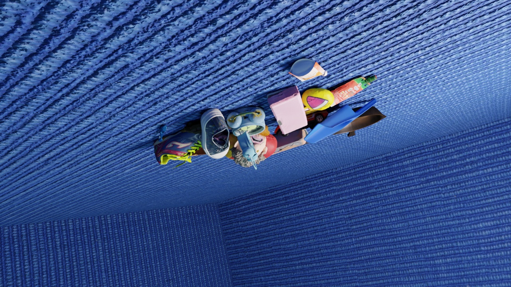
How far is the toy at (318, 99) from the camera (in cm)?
105.6
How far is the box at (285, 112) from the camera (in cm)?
108.9
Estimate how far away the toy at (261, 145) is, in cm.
138.1
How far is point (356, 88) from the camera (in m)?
1.052
